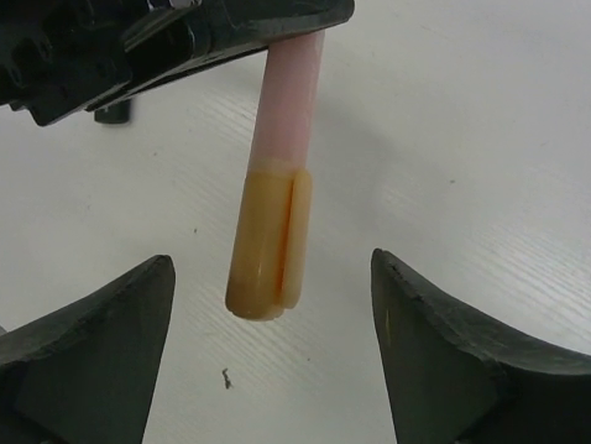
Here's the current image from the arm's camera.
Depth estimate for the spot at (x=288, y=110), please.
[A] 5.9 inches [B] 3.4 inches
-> A
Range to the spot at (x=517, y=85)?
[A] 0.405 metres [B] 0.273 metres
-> B
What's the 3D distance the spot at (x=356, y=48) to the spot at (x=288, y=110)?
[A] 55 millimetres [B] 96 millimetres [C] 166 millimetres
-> C
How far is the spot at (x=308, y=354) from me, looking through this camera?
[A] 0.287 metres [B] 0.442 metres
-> A
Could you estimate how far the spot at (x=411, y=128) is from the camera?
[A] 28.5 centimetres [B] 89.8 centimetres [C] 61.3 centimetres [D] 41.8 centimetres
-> A
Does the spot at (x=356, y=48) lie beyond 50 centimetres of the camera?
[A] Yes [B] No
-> B
